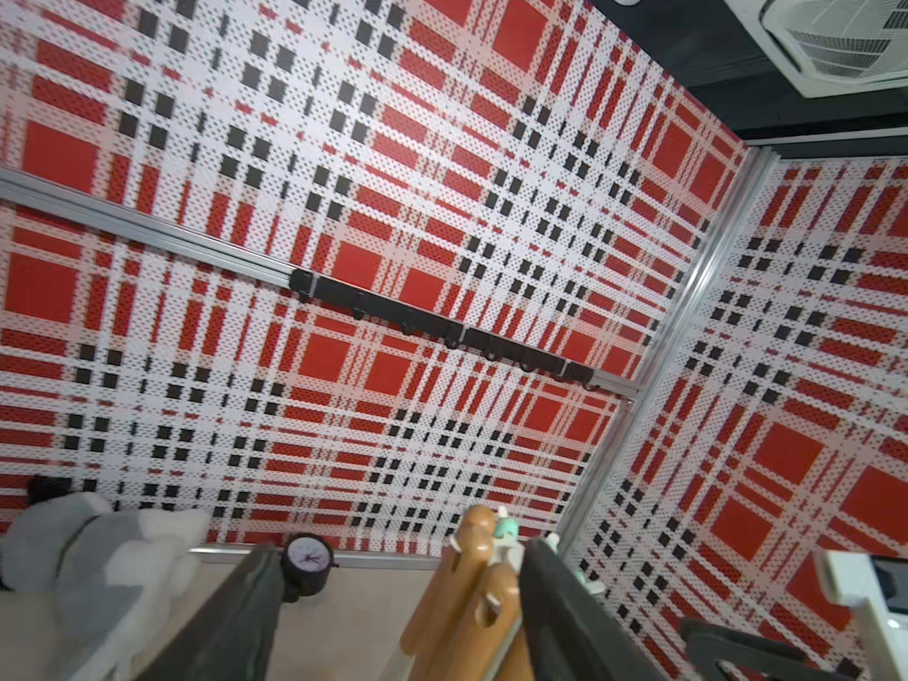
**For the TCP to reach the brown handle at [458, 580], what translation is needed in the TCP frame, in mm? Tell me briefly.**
Looks like 35 mm right, 126 mm down and 79 mm forward.

